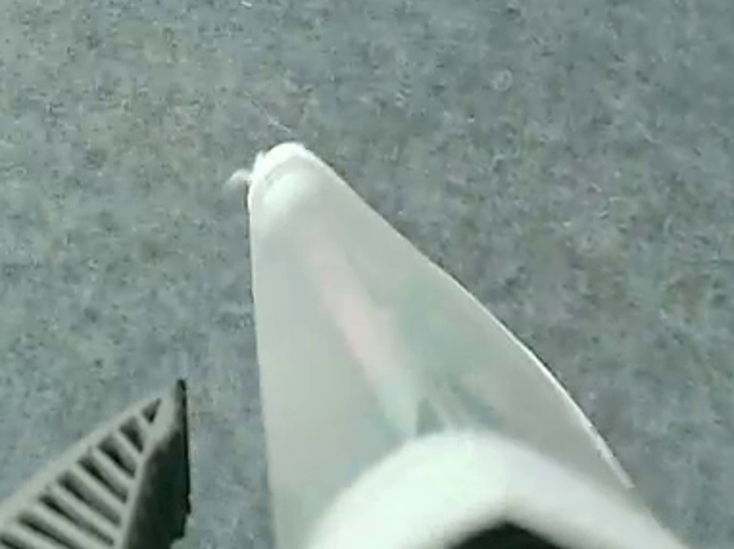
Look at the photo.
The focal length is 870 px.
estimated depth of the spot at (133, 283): 0.277 meters
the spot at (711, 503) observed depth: 0.264 meters
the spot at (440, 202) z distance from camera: 0.300 meters
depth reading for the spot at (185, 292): 0.279 meters
